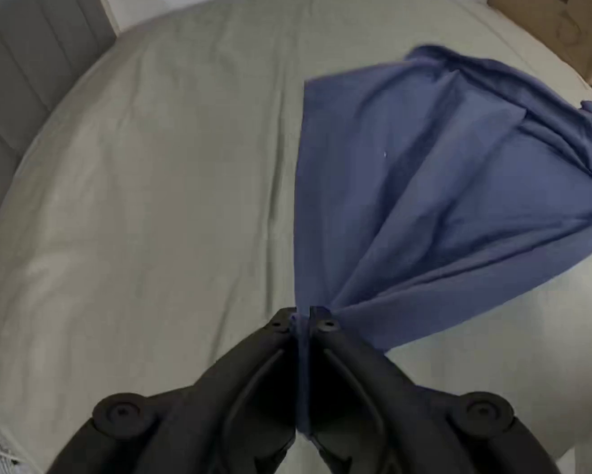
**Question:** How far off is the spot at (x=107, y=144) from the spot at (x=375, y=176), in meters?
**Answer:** approx 0.328m

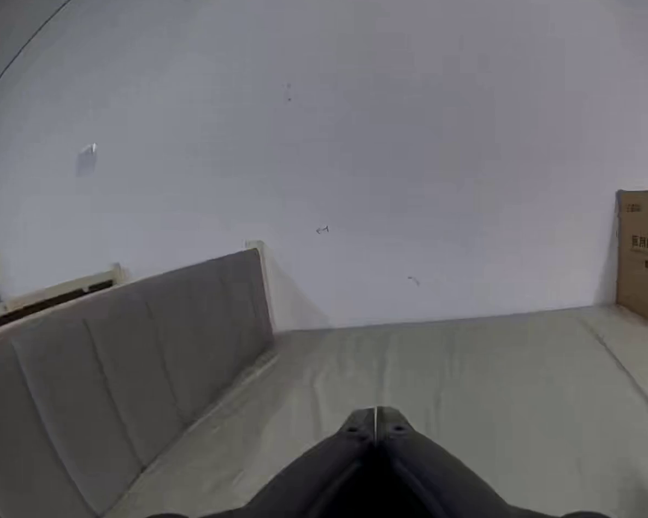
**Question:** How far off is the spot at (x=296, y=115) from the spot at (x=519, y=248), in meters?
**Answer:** approx 1.020m

